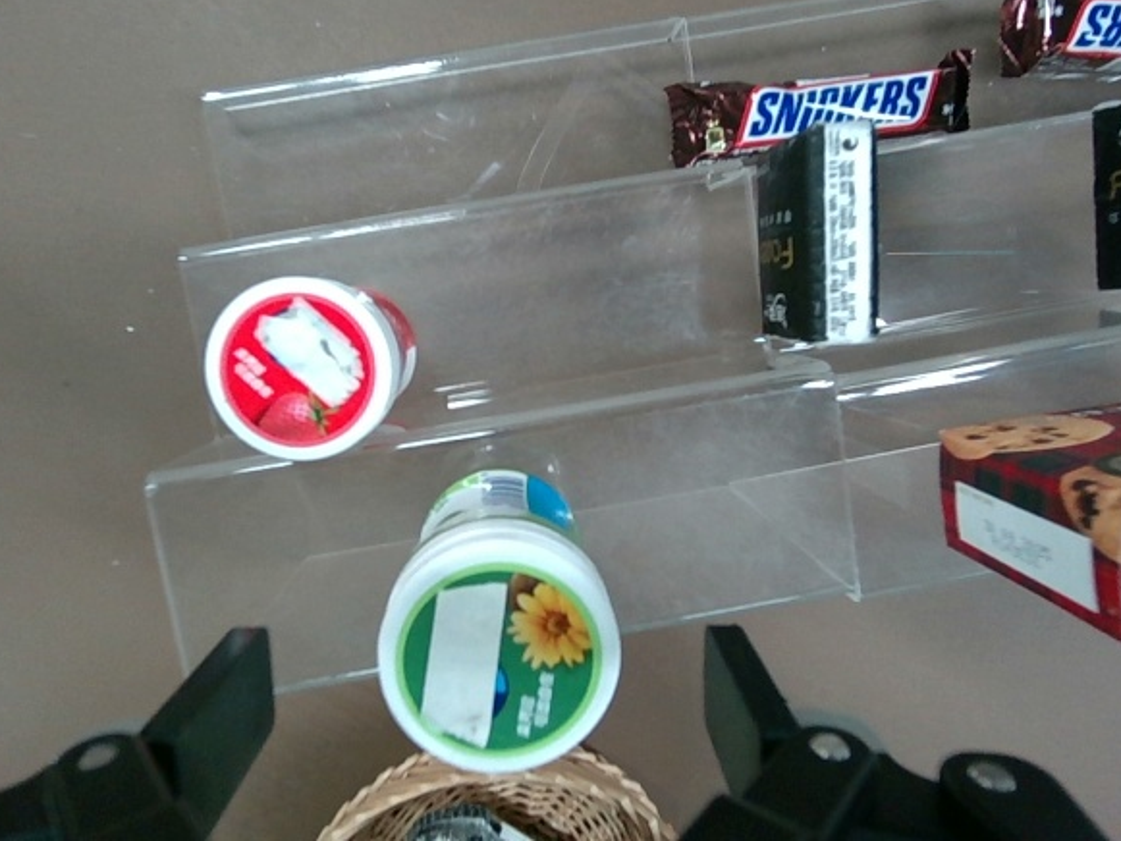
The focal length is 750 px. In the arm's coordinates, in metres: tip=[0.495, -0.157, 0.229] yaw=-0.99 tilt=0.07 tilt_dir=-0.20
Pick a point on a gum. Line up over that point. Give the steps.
Gum: at (498, 643)
Where the gripper would land: (491, 626)
Gap right in the picture ≈ 0.001 m
Gap up in the picture ≈ -0.003 m
Picture right, in the arm's axes = (cos(yaw), sin(yaw)) = (cos(-0.99), sin(-0.99)) = (0.549, -0.836)
Picture up, in the arm's axes = (-sin(yaw), cos(yaw)) = (0.836, 0.549)
Move = gap right · picture right + gap up · picture up = 0.001 · (0.549, -0.836) + (-0.003) · (0.836, 0.549) = (-0.002, -0.002) m
Goal = tip + move = (0.495, -0.157) + (-0.002, -0.002) = (0.493, -0.159) m
Distance to move = √((-0.002)² + (-0.002)²) = 0.003 m
Lined up before moving (within 0.02 m)? 0.003 < 0.02, so yes
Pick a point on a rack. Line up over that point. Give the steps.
Rack: at (548, 417)
Where the gripper would land: (491, 626)
Gap right in the picture ≈ 0.019 m
Gap up in the picture ≈ 0.033 m
Picture right, in the arm's axes = (cos(yaw), sin(yaw)) = (cos(-0.99), sin(-0.99)) = (0.549, -0.836)
Picture up, in the arm's axes = (-sin(yaw), cos(yaw)) = (0.836, 0.549)
Move = gap right · picture right + gap up · picture up = 0.019 · (0.549, -0.836) + 0.033 · (0.836, 0.549) = (0.038, 0.002) m
Goal = tip + move = (0.495, -0.157) + (0.038, 0.002) = (0.533, -0.155) m
Distance to move = √(0.038² + 0.002²) = 0.038 m
Lined up before moving (within 0.02 m)? 0.038 ≥ 0.02, so no
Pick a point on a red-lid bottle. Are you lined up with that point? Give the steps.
Red-lid bottle: at (307, 367)
Where the gripper would land: (491, 626)
Gap right in the picture ≈ -0.052 m
Gap up in the picture ≈ 0.053 m
Picture right, in the arm's axes = (cos(yaw), sin(yaw)) = (cos(-0.99), sin(-0.99)) = (0.549, -0.836)
Picture up, in the arm's axes = (-sin(yaw), cos(yaw)) = (0.836, 0.549)
Move = gap right · picture right + gap up · picture up = -0.052 · (0.549, -0.836) + 0.053 · (0.836, 0.549) = (0.016, 0.073) m
Goal = tip + move = (0.495, -0.157) + (0.016, 0.073) = (0.511, -0.084) m
Distance to move = √(0.016² + 0.073²) = 0.075 m
Lined up (within 0.02 m)? 0.075 ≥ 0.02, so no
